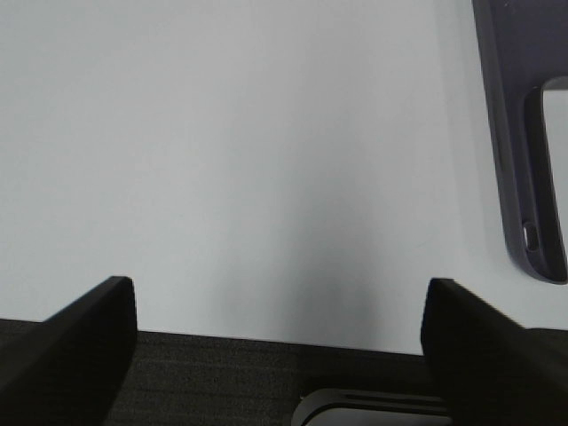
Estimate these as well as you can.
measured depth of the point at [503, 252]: 30.4 centimetres
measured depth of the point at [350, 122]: 31.5 centimetres
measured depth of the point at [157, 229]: 29.9 centimetres
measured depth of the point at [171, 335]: 28.9 centimetres
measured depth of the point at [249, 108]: 31.4 centimetres
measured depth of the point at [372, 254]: 30.1 centimetres
